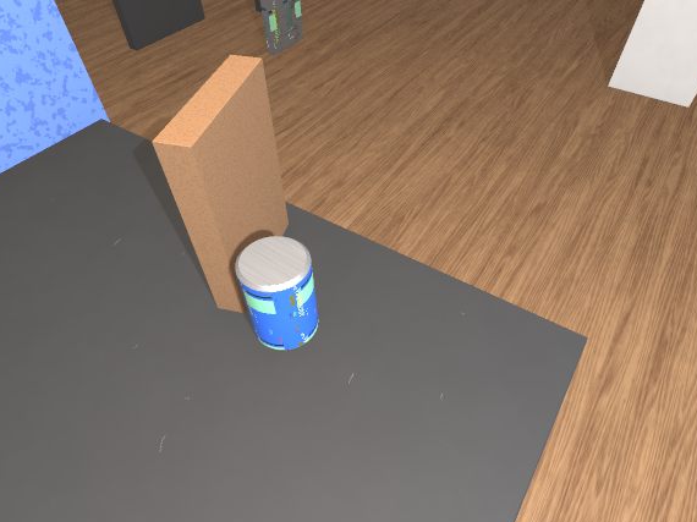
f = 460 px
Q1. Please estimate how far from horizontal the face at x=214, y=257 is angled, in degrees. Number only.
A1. 90

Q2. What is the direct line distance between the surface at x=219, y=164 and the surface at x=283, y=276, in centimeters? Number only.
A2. 12

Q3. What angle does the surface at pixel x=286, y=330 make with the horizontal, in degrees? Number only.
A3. 90

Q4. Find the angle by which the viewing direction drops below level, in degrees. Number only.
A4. 47

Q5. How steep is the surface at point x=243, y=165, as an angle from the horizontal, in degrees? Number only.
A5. 90

